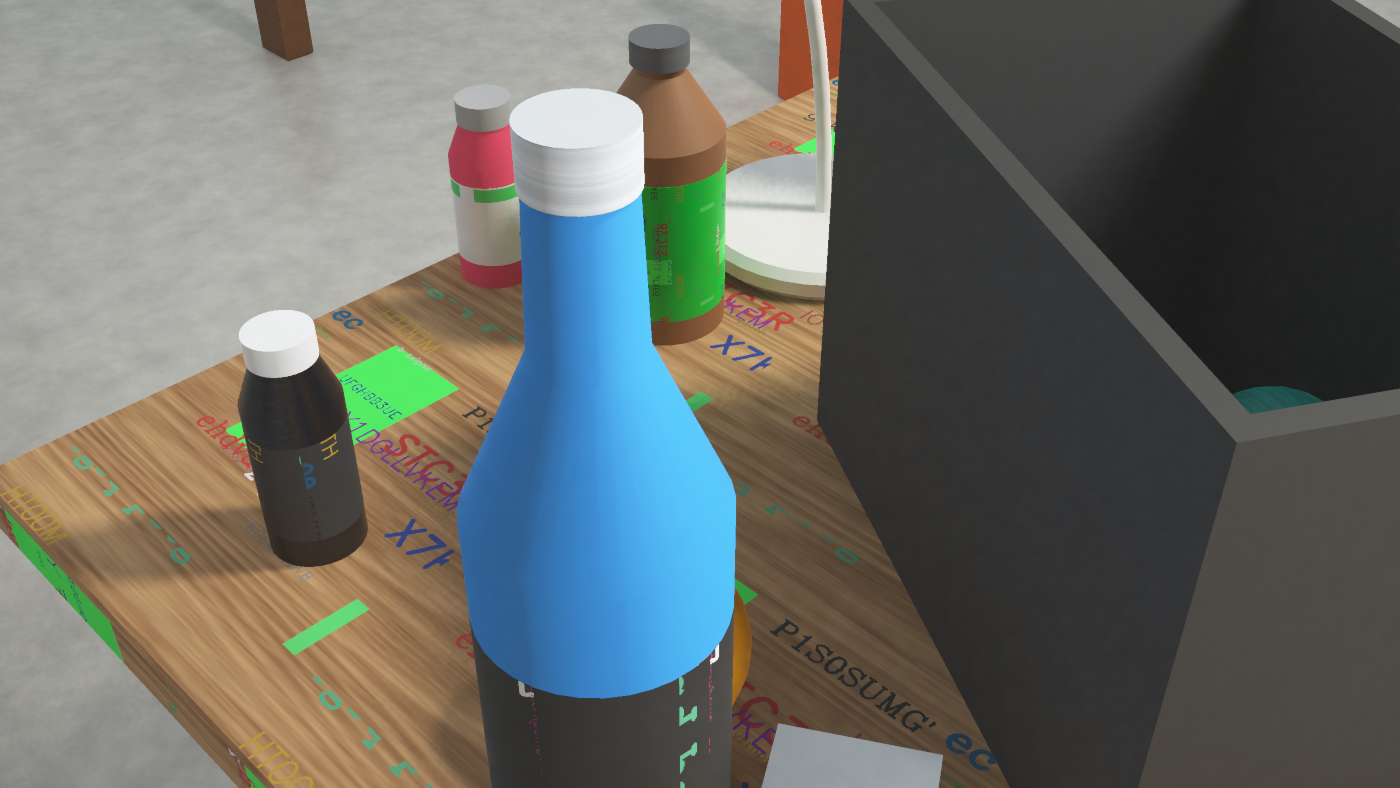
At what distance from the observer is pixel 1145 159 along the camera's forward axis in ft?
2.209

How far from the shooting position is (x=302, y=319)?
0.601 meters

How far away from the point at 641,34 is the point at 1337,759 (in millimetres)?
446

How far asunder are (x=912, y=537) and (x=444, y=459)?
9.14 inches

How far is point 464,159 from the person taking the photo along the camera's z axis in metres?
0.781

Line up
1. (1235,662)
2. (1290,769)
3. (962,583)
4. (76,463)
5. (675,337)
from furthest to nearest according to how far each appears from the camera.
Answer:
1. (675,337)
2. (76,463)
3. (962,583)
4. (1290,769)
5. (1235,662)

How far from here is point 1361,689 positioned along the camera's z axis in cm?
44.6

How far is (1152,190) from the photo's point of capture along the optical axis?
685 mm

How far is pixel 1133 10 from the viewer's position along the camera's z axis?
62.5 centimetres

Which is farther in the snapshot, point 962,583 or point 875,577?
point 875,577

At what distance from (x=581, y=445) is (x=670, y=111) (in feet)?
1.263

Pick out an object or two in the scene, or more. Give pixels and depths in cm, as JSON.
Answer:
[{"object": "bottle", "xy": [679, 186], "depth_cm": 72.4}]

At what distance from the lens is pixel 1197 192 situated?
2.273ft

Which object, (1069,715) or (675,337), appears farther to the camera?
(675,337)

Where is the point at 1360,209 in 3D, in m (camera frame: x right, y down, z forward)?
(0.269, -0.075, 0.595)

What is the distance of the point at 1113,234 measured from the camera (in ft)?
2.279

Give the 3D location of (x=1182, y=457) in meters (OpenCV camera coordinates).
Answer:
(0.129, 0.017, 0.392)

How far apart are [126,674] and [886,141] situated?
1.286 m
